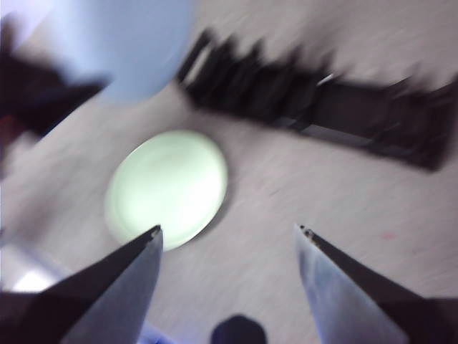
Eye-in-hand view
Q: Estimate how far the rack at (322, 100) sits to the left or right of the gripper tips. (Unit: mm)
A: 140 millimeters to the right.
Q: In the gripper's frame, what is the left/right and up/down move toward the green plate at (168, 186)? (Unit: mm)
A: 109 millimeters to the left, 146 millimeters down.
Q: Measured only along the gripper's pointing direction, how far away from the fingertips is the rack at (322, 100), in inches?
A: Around 16 inches.
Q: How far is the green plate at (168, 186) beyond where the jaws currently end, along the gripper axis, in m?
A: Around 0.37 meters.
